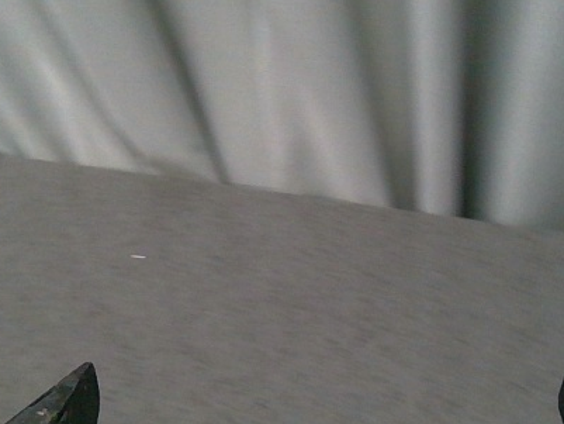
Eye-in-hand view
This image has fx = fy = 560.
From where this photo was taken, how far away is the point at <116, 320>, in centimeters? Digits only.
41.6

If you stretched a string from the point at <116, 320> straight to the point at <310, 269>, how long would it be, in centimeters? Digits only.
15.1

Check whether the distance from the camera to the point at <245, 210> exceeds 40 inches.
No

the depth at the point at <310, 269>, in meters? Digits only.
0.420

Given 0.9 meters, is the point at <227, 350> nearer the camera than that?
Yes

